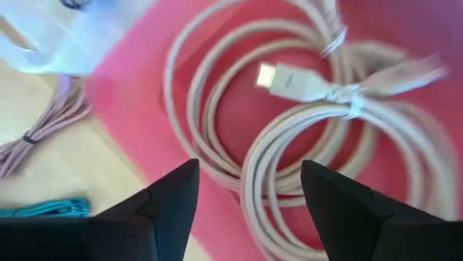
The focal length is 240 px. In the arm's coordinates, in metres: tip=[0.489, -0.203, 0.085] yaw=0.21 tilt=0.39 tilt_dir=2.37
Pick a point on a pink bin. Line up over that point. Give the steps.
Pink bin: pixel (417, 25)
Going straight down, the gripper lands at: (263, 155)
Error right in the picture ≈ 0.093 m
Error up in the picture ≈ 0.082 m
Picture right, in the arm's axes = (cos(yaw), sin(yaw)) = (cos(0.21), sin(0.21)) = (0.978, 0.208)
Picture up, in the arm's axes = (-sin(yaw), cos(yaw)) = (-0.208, 0.978)
Move = error right × picture right + error up × picture up = 0.093 × (0.978, 0.208) + 0.082 × (-0.208, 0.978) = (0.074, 0.100) m
Goal = tip + move = (0.489, -0.203) + (0.074, 0.100) = (0.563, -0.103) m
Length of the move = √(0.074² + 0.100²) = 0.124 m
Lined up to begin with (within 0.02 m)? 0.124 ≥ 0.02, so no
